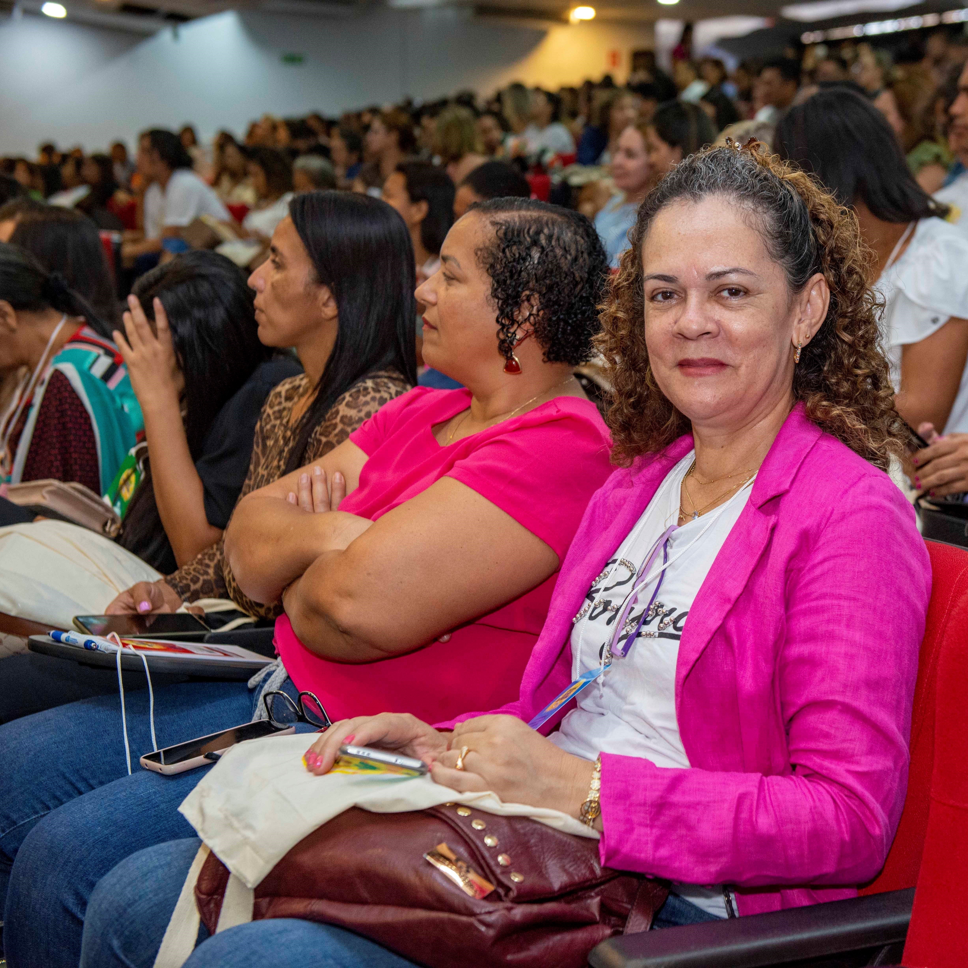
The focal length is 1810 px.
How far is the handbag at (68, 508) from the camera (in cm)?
297.0
